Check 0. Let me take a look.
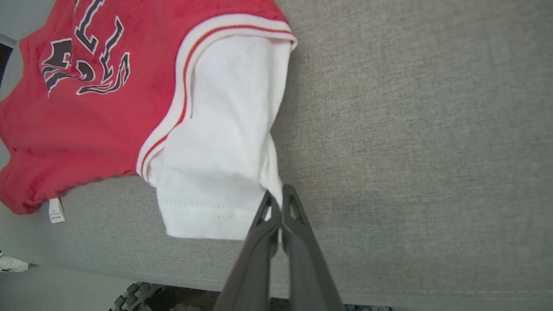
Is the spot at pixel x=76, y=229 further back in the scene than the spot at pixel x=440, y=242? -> Yes.
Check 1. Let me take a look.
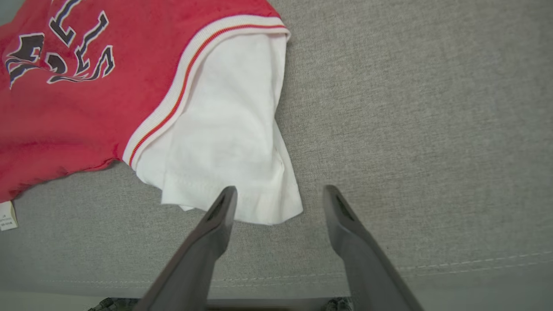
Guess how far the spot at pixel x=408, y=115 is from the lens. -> 12.1 centimetres.
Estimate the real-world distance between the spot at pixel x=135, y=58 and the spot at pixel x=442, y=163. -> 22.7 centimetres.
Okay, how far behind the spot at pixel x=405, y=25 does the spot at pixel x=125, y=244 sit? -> 4.2 centimetres.
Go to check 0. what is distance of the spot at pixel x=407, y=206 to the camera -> 11.1 centimetres.
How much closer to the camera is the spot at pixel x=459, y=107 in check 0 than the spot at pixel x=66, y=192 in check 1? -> 8.1 centimetres.
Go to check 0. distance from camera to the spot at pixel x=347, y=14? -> 11.5 centimetres.
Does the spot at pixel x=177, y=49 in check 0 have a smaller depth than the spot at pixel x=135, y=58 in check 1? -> Yes.
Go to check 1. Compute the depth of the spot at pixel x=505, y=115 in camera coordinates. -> 10.9 centimetres.
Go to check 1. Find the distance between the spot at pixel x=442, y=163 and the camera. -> 11.7 centimetres.
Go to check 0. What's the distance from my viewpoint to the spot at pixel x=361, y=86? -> 11.5 centimetres.
